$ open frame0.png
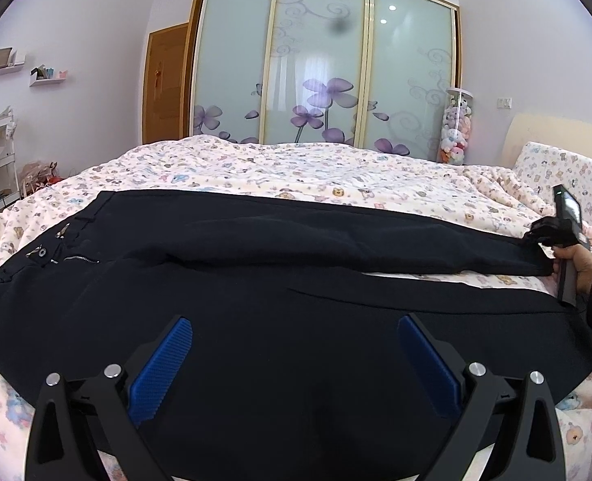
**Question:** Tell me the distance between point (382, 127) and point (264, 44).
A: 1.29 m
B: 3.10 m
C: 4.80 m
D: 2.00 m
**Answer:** A

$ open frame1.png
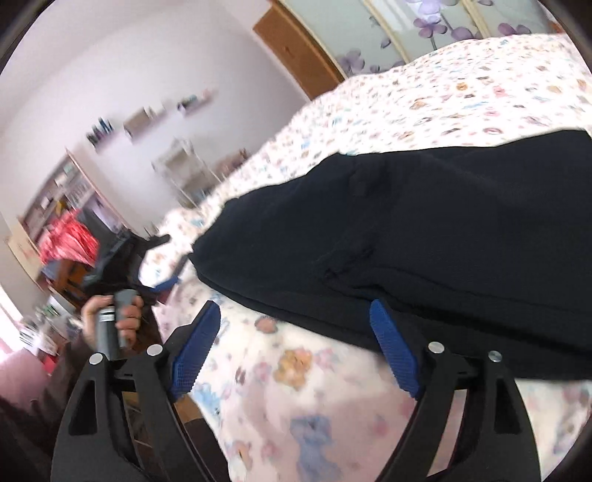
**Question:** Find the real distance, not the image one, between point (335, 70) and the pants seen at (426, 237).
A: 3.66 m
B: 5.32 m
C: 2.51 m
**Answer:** C

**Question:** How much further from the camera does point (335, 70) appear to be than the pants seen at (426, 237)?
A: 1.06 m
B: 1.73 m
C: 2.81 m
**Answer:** B

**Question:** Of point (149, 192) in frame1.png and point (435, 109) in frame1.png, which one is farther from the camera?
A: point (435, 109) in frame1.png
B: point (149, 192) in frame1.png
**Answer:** B

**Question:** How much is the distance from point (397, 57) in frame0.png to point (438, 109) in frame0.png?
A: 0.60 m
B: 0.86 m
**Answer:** A

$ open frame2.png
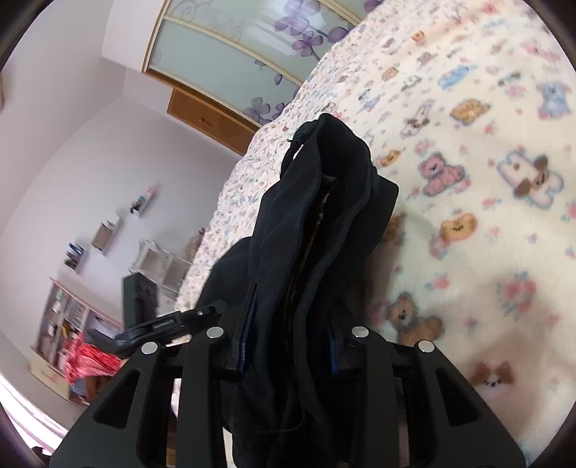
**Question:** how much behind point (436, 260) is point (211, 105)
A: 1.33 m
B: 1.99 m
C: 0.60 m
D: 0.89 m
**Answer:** B

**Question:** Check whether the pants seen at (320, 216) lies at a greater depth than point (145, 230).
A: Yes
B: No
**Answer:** B

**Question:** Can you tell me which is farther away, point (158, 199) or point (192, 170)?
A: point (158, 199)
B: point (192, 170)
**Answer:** B

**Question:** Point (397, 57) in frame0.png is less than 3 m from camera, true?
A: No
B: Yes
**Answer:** B

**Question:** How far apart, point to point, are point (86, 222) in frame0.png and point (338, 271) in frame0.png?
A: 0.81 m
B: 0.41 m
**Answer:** B

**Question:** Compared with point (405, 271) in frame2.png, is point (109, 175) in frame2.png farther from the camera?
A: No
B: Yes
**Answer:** B

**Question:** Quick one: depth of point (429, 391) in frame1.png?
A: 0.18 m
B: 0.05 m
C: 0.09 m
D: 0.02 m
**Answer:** B

